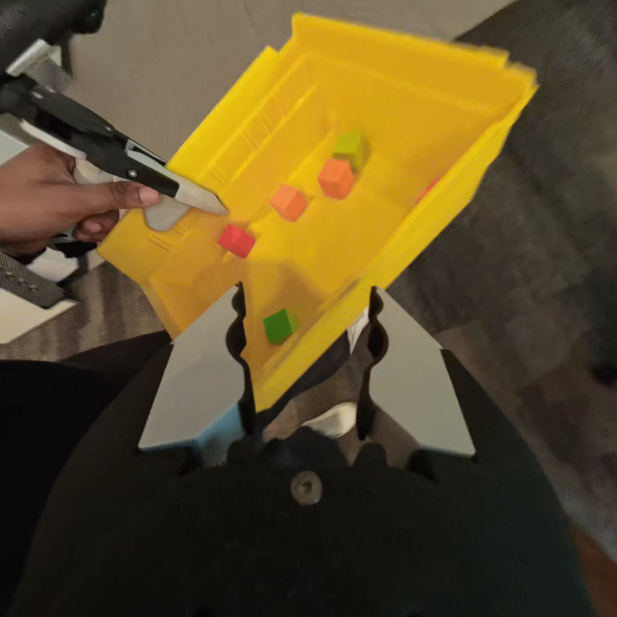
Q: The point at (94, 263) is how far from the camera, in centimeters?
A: ~180.8 cm
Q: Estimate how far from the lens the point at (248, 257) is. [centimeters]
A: ~31.1 cm
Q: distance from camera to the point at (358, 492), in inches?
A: ~1.9 in
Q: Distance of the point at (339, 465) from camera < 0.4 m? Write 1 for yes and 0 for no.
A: 0
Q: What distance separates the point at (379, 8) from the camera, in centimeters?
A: ~134.1 cm
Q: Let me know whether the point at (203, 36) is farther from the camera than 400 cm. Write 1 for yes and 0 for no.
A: 0
